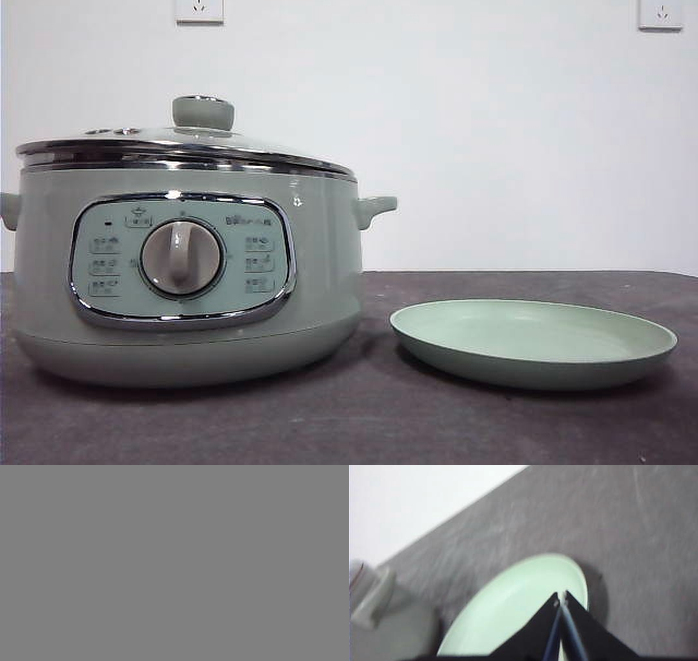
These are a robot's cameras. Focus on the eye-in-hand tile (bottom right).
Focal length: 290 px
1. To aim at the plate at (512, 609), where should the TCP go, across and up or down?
Left 60 mm, down 131 mm
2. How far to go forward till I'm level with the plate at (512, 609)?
About 186 mm
